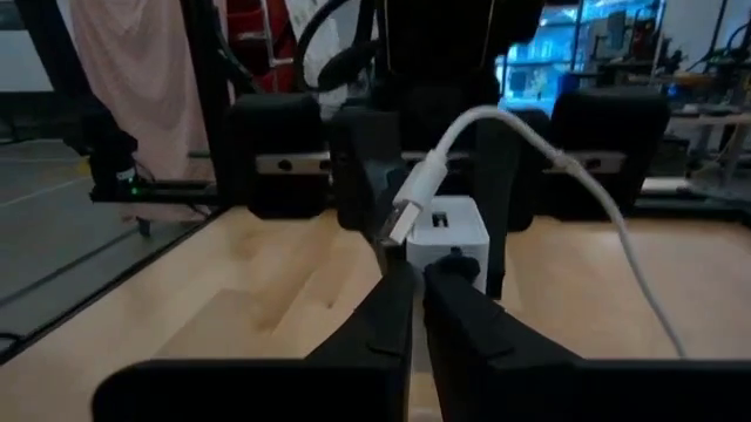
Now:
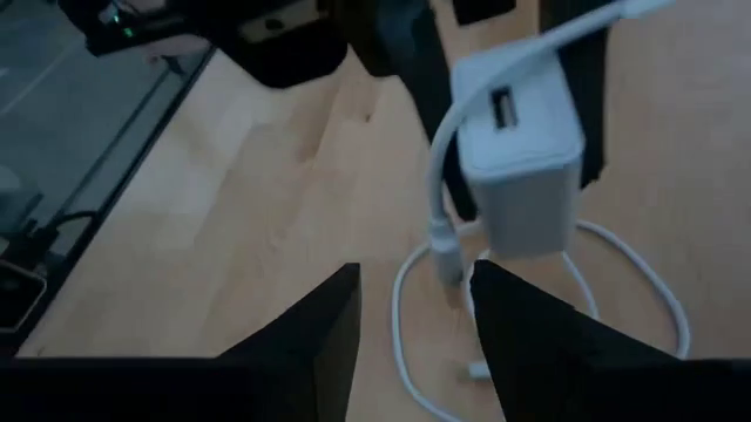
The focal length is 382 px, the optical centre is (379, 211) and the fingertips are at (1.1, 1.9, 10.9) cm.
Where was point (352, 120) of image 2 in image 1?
[316, 305]
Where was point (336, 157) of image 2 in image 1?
[296, 332]
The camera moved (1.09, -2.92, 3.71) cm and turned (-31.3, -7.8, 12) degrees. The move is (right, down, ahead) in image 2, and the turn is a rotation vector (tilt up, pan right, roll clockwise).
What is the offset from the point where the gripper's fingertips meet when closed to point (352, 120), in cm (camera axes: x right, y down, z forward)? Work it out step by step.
In image 1: (316, 305)
Lens distortion: small
Without the rotation = (316, 305) rotated by (31.3, 7.8, -12) degrees = (368, 98)
Parallax in y = 98 − 120 = -22 px
Pixels from centre = 98 − 211 = -113 px
Depth = (focal length × move down − pixels from centre × move ahead) ÷ parallax = (382 × (-2.92) − (-113) × 3.71) ÷ (-22) = (-1115.44 − (-419.23)) ÷ (-22) = -696.21 ÷ (-22) = 31.6 cm
Right of the camera = (x − centre x) × depth ÷ focal length = (352 − 379) × 31.6 ÷ 382 = -2.2 cm
Down from the camera = (y − centre y) × depth ÷ focal length = (120 − 211) × 31.6 ÷ 382 = -7.5 cm
Offset = (right, down, depth) − fingertips = (-2.2, -7.5, 31.6) − (1.1, 1.9, 10.9) = (-3.3, -9.4, 20.7) cm
Between the fingers? no
